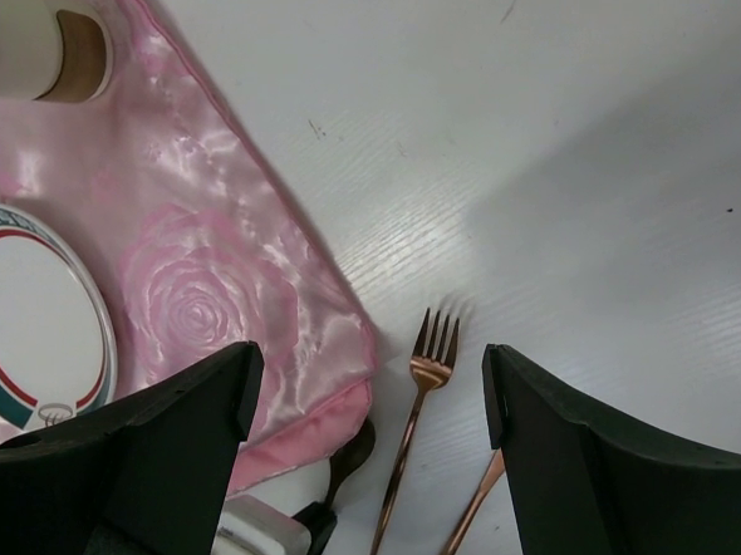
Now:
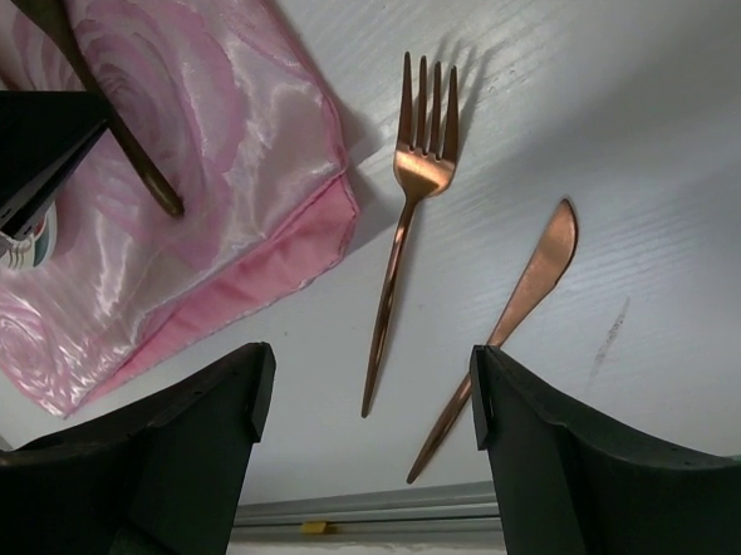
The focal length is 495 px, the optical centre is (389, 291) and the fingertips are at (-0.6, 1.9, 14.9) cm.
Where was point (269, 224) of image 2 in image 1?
[309, 404]
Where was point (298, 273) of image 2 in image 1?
[324, 442]
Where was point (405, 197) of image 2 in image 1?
[417, 388]
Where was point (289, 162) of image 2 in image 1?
[333, 363]
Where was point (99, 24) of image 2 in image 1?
[195, 264]
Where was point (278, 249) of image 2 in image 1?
[312, 423]
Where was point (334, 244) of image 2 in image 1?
[351, 423]
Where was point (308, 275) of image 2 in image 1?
[331, 445]
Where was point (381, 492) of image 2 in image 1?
out of view
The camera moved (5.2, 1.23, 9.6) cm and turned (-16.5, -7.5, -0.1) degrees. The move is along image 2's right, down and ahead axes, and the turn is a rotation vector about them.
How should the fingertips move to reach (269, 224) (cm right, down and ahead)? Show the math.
In image 1: (309, 404)
Lens distortion: small
With the camera's turn undone = (309, 404) rotated by (16.5, 7.5, 0.1) degrees = (376, 259)
Shift in x = 376 - 269 = 107 px
Pixels from centre = 376 - 389 = -13 px
Depth = (focal length · move right - pixels from centre · move ahead) / shift = (495 · 5.2 - (-13) · 9.6) / 107 = (2574 - (-124.8)) / 107 = 2698.8 / 107 = 25.2 cm
Right of the camera = (x - centre x) · depth / focal length = (269 - 389) · 25.2 / 495 = -6.1 cm
Down from the camera = (y - centre y) · depth / focal length = (224 - 291) · 25.2 / 495 = -3.4 cm
Offset = (right, down, depth) - fingertips = (-6.1, -3.4, 25.2) - (-0.6, 1.9, 14.9) = (-5.5, -5.3, 10.3) cm
Between the fingers? no
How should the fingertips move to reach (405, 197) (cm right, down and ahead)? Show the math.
In image 1: (417, 388)
Lens distortion: small
With the camera's turn undone = (417, 388) rotated by (16.5, 7.5, 0.1) degrees = (482, 244)
Shift in x = 482 - 405 = 77 px
Pixels from centre = 482 - 389 = 93 px
Depth = (focal length · move right - pixels from centre · move ahead) / shift = (495 · 5.2 - 93 · 9.6) / 77 = (2574 - 892.8) / 77 = 1681.2 / 77 = 21.8 cm
Right of the camera = (x - centre x) · depth / focal length = (405 - 389) · 21.8 / 495 = 0.7 cm
Down from the camera = (y - centre y) · depth / focal length = (197 - 291) · 21.8 / 495 = -4.1 cm
Offset = (right, down, depth) - fingertips = (0.7, -4.1, 21.8) - (-0.6, 1.9, 14.9) = (1.3, -6.0, 6.9) cm
Between the fingers? no
